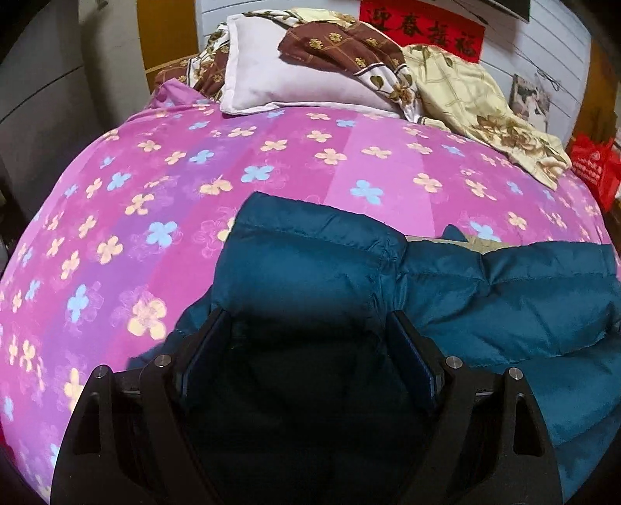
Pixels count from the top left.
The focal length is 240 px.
From the sheet at (155, 186) to the jacket at (310, 267) it is 24.8 centimeters.
From the pillow at (280, 83) to the spot at pixel (313, 113) it is 9.7 centimeters.
From the spot at pixel (464, 265) to the spot at pixel (309, 97) it is 42.9 centimeters.
From the spot at pixel (366, 317) to the spot at pixel (391, 216) it is 12.1 centimeters.
From the spot at pixel (424, 77) to the spot at pixel (417, 191) it is 57.1 centimeters.
When the jacket at (310, 267) and the spot at pixel (417, 191) are compared by camera distance, the farther is the spot at pixel (417, 191).
Of the pillow at (280, 83) and the sheet at (155, 186), the shallower in depth is the sheet.
The distance between the lens and the spot at pixel (309, 97) is 40.9 centimeters.
